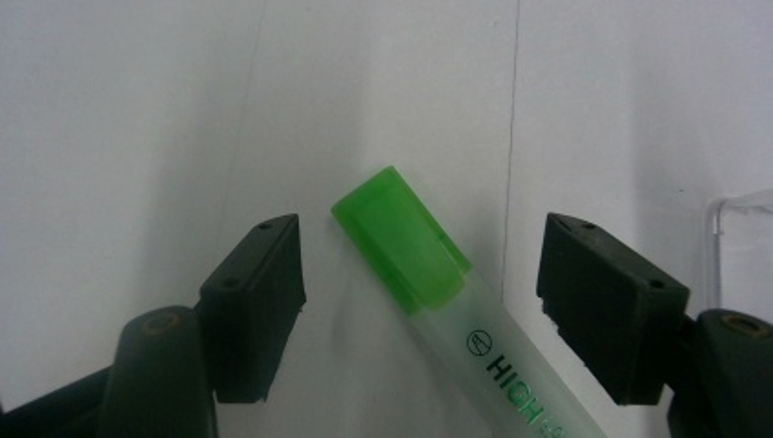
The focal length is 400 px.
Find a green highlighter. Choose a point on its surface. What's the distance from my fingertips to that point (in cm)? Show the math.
Where the fingertips would meet: pixel (417, 241), depth ≈ 11.2 cm
Green highlighter: pixel (518, 395), depth ≈ 10.7 cm
Forward = object depth - fingertip depth = 10.7 - 11.2 = -0.5 cm
Right of the fingertips ≈ 2.7 cm
Down from the fingertips ≈ 4.1 cm
Total distance = sqrt(forward^2 + right^2 + down^2) = sqrt((-0.5)^2 + 2.7^2 + 4.1^2) = 4.9 cm
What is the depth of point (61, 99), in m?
0.130
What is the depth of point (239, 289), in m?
0.065
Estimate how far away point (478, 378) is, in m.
0.109
